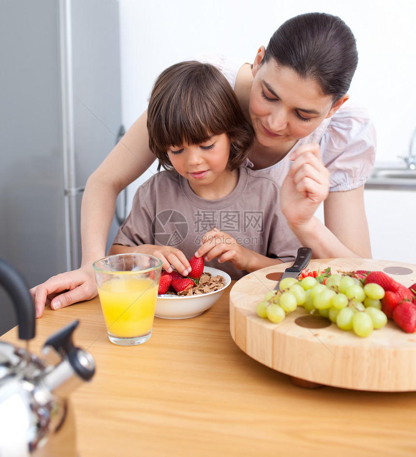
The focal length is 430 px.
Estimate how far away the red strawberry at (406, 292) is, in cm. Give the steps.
Edge pixels: (397, 289), (413, 299)
Actual size ~ 2.8 cm
Size in pixels = sqrt((413 - 397)**2 + (299 - 289)**2) = 19 px
Distance from the camera = focal length * actual size / size in pixels = 430 * 2.8 / 19 = 63.4 cm
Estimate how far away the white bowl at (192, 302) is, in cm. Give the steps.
Edge pixels: (155, 316), (226, 273)
Actual size ~ 15.3 cm
Size in pixels = sqrt((226 - 155)**2 + (316 - 273)**2) = 83 px
Distance from the camera = focal length * actual size / size in pixels = 430 * 15.3 / 83 = 79.3 cm
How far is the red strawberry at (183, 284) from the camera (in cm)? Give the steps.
Edge pixels: (172, 287), (192, 280)
Actual size ~ 4.2 cm
Size in pixels = sqrt((192 - 172)**2 + (287 - 280)**2) = 21 px
Distance from the camera = focal length * actual size / size in pixels = 430 * 4.2 / 21 = 86.0 cm
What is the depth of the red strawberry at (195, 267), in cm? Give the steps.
Edge pixels: (194, 255), (193, 278)
Actual size ~ 5.0 cm
Size in pixels = sqrt((194 - 193)**2 + (278 - 255)**2) = 23 px
Distance from the camera = focal length * actual size / size in pixels = 430 * 5.0 / 23 = 93.5 cm
